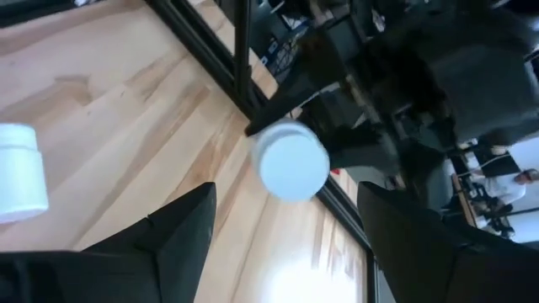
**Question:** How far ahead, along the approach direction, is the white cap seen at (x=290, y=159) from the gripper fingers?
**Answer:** Still 0.034m.

